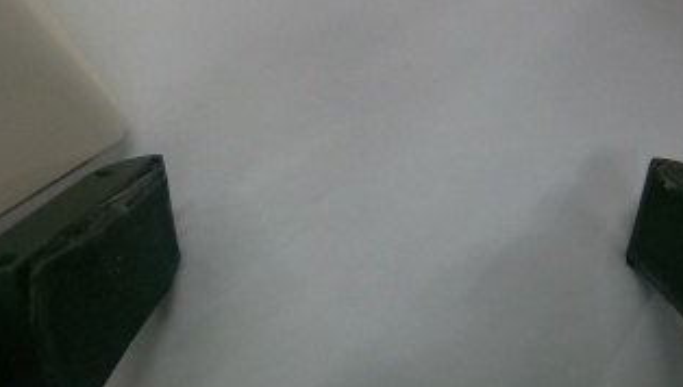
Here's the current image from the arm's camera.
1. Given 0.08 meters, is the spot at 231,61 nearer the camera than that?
no
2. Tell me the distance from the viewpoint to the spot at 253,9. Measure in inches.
4.9 inches
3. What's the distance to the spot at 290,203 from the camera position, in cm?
10.3 centimeters
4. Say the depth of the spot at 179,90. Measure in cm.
11.5 centimeters
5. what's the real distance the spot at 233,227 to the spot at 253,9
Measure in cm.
5.9 centimeters
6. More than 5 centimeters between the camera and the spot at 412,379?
yes
